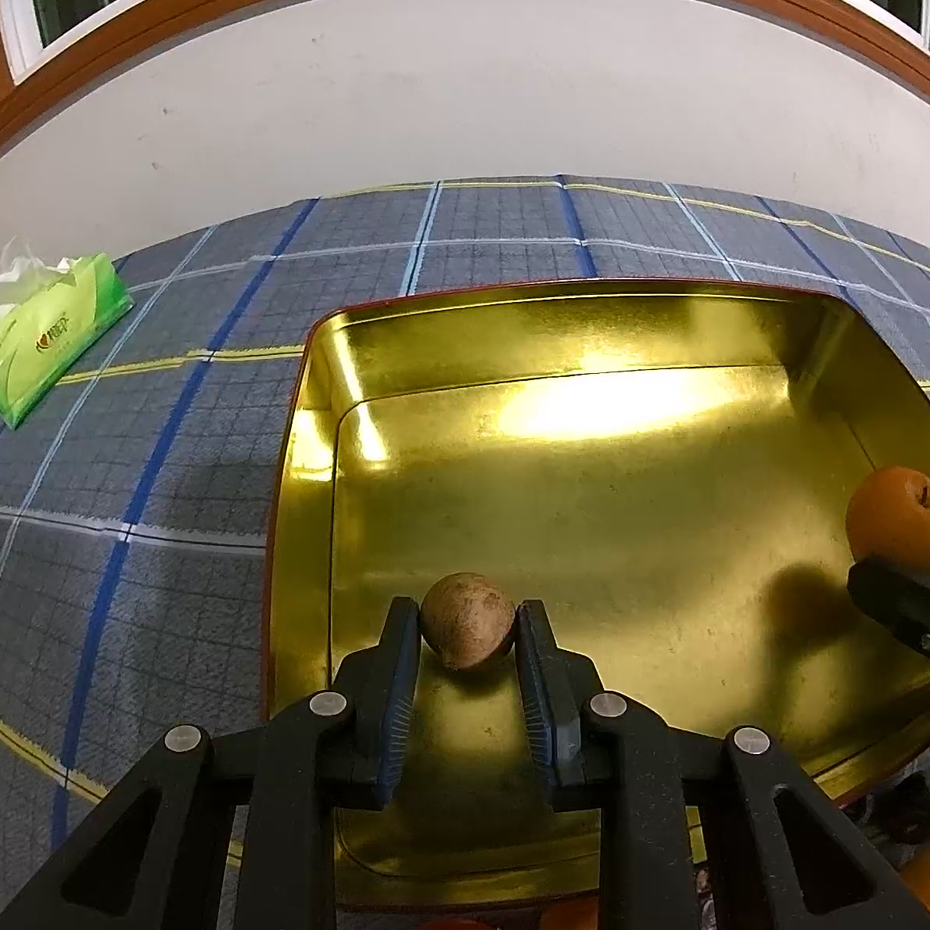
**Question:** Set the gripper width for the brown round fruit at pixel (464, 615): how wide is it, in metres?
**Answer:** Around 0.022 m.

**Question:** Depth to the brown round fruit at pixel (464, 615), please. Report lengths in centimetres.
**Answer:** Around 11.0 cm.

